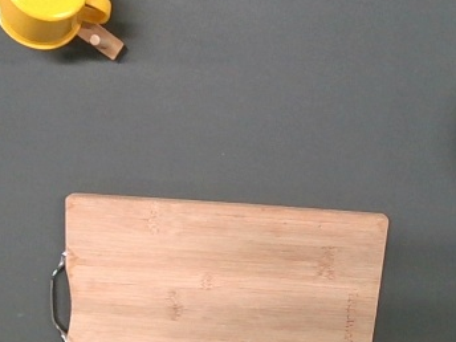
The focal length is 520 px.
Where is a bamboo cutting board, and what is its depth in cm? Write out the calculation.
Position in the image: (215, 308)
Opposite edges: (70, 297), (374, 319)
Apparent size = √((374 − 70)² + (319 − 297)²) = 305 px
Actual size ≈ 32.8 cm
Depth = focal length × actual size ÷ apparent size = 520 × 32.8 ÷ 305 = 55.9 cm
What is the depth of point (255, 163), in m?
0.53
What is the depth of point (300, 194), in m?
0.53
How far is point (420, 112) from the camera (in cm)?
51.2
